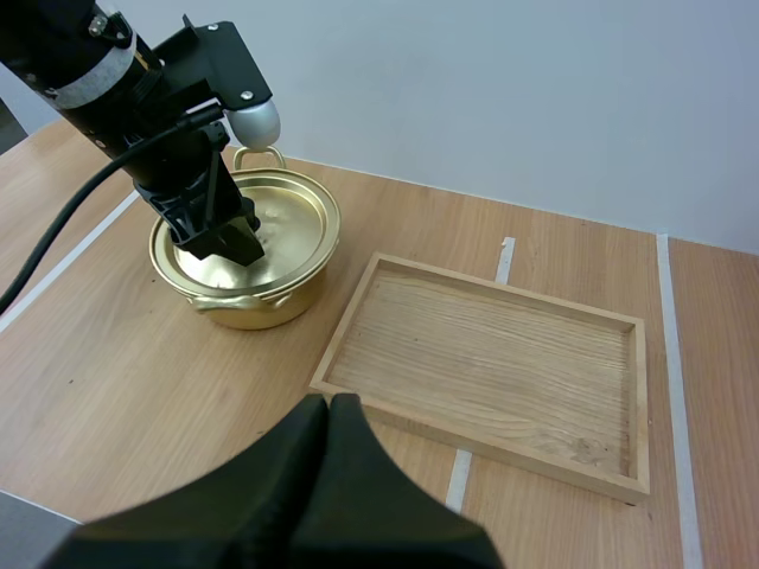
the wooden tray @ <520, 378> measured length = 260 mm
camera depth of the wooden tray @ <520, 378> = 394 mm
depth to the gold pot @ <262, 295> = 367 mm
